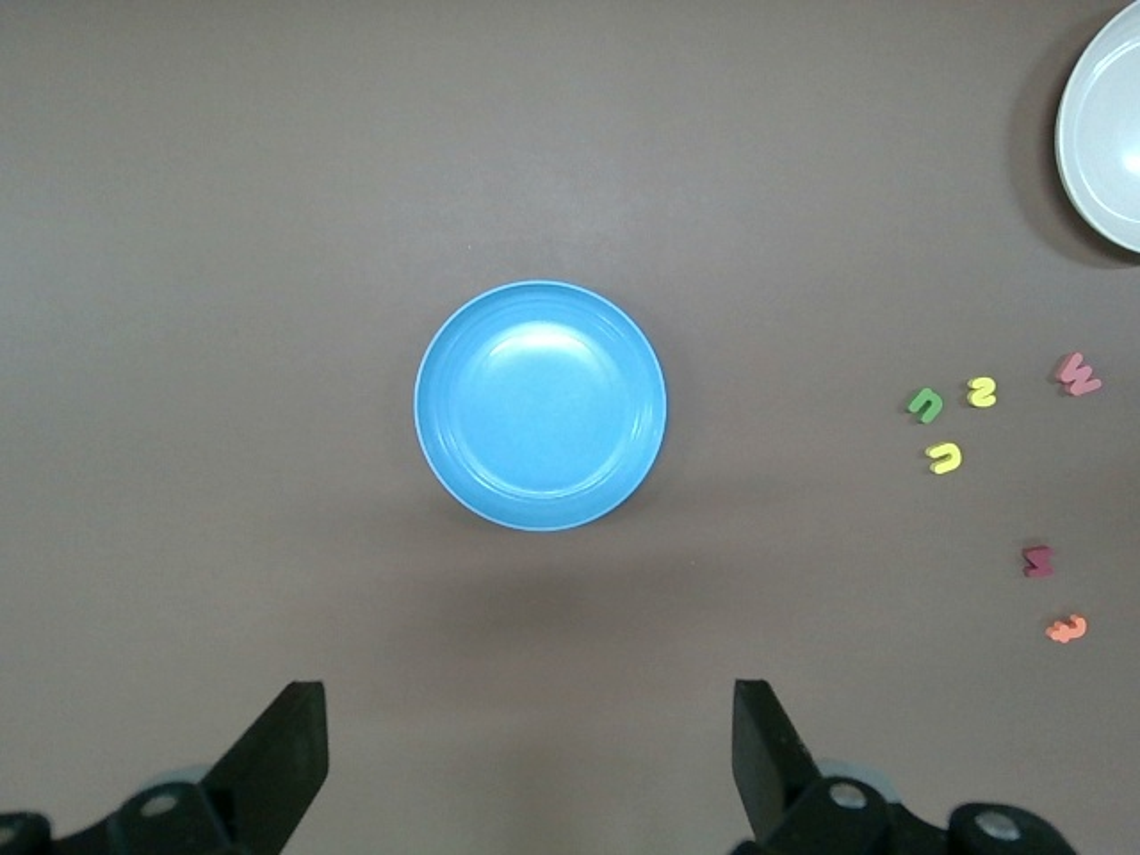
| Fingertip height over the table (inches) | 16.0 |
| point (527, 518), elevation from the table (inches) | 0.8 |
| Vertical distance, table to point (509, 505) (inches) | 0.6 |
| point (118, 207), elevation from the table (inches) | 0.0 |
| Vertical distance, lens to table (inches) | 22.1 |
